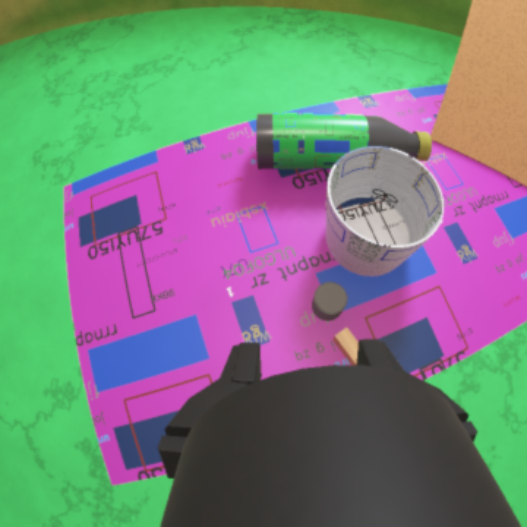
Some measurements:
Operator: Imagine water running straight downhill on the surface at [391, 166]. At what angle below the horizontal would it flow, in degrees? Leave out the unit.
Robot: 86
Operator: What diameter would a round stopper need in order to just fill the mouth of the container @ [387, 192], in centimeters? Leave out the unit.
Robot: 8.6
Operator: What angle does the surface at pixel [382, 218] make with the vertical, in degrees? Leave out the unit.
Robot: 90
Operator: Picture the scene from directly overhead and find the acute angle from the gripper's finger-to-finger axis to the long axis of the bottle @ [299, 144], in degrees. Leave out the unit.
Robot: 0
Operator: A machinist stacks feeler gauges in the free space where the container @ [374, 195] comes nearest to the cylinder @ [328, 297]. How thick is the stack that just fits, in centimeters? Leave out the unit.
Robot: 2.1
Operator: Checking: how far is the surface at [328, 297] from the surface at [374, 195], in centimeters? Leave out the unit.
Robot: 11.4
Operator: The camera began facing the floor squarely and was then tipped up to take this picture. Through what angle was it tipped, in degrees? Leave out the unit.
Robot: 23
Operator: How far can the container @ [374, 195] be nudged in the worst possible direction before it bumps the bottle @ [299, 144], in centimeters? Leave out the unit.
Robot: 2.1
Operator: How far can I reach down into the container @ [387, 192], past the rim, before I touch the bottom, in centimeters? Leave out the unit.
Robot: 6.4
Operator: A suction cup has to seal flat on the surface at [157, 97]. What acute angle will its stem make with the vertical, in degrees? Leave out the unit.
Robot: 0
